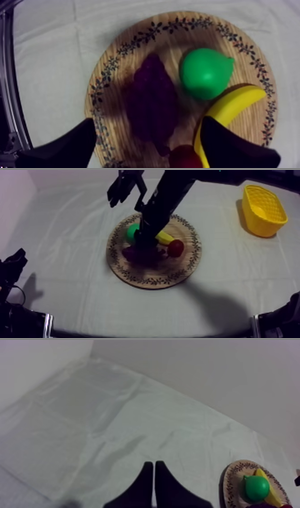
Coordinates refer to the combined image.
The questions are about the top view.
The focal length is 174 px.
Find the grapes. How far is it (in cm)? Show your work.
Pixel: (152, 98)
Endpoints: (126, 112), (177, 100)
Span in the image = sqrt((177 - 126)^2 + (112 - 100)^2) = 52 px
Actual span: about 6.3 cm
Depth = focal length * actual span / span in the image = 174 * 6.3 / 52 = 21.1 cm
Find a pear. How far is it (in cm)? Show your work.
Pixel: (206, 73)
Endpoints: (196, 98), (213, 49)
Span in the image = sqrt((213 - 196)^2 + (98 - 49)^2) = 52 px
Actual span: about 6.3 cm
Depth = focal length * actual span / span in the image = 174 * 6.3 / 52 = 21.1 cm
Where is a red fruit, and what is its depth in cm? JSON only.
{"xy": [184, 156], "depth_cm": 21.3}
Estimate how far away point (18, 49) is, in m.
0.244
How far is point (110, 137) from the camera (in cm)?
23.7
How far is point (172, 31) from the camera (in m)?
0.239
